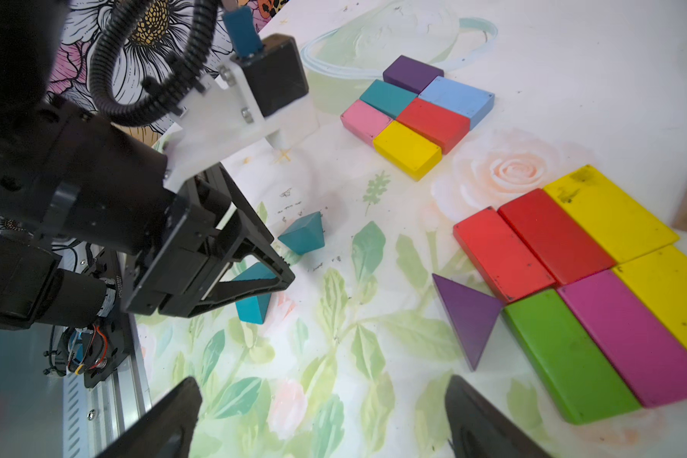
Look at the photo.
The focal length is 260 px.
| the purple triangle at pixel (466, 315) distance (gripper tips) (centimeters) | 10.5 |
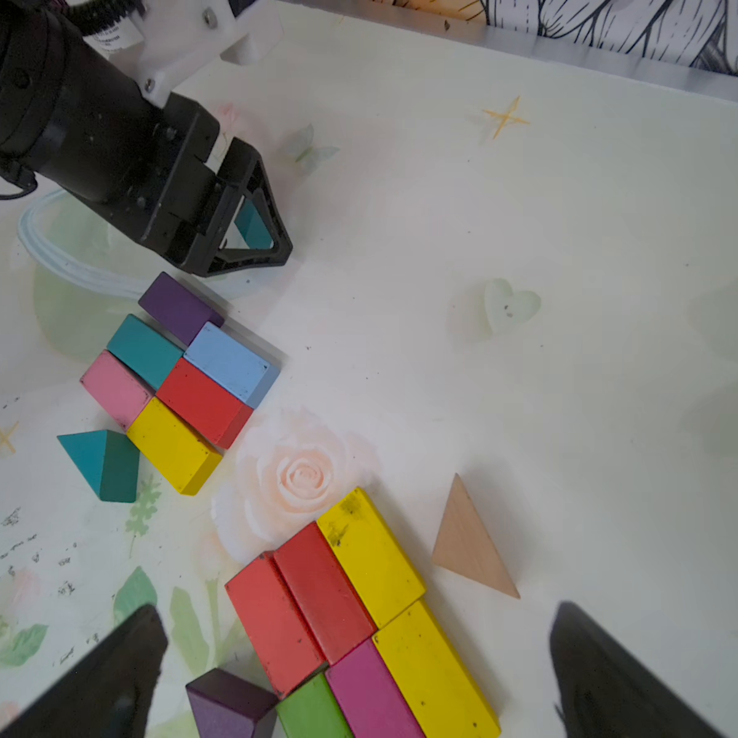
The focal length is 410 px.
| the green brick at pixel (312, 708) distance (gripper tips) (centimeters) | 14.3 |
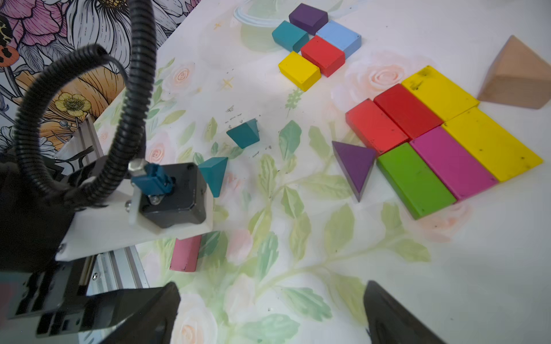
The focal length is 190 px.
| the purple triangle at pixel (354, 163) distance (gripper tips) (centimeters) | 12.9 |
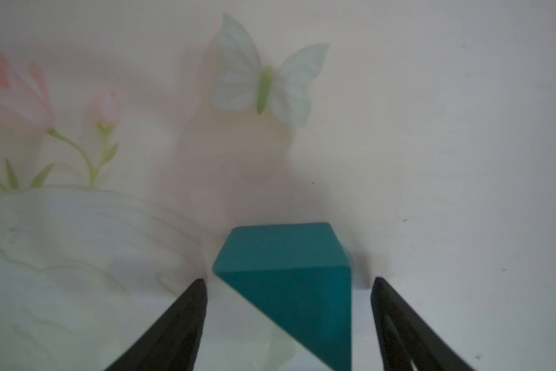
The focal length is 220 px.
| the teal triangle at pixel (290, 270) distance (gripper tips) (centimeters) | 3.2 |
